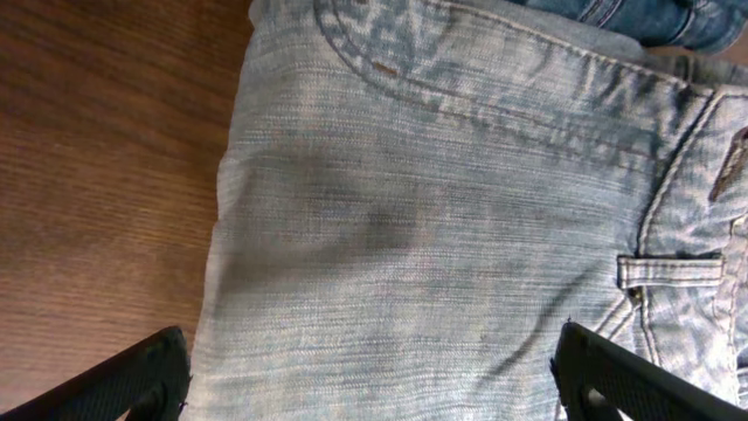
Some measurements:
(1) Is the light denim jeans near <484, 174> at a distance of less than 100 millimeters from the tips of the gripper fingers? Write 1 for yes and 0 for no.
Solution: 1
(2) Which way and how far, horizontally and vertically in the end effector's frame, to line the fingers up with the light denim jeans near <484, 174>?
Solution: 39 millimeters right, 26 millimeters up
